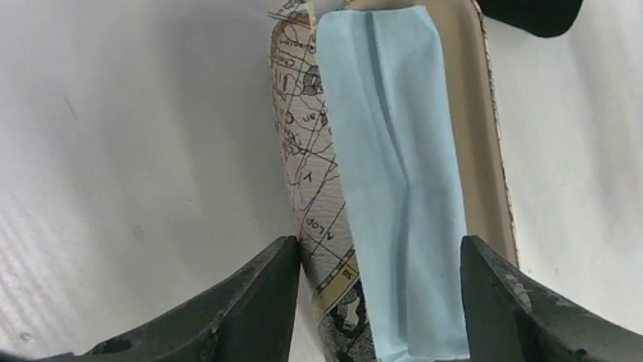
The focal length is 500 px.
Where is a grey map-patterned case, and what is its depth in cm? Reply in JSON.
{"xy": [307, 149], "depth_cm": 13.5}
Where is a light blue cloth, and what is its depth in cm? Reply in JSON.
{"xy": [379, 58], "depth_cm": 16.9}
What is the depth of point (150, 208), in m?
0.164
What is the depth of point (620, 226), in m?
0.296
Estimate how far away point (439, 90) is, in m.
0.172
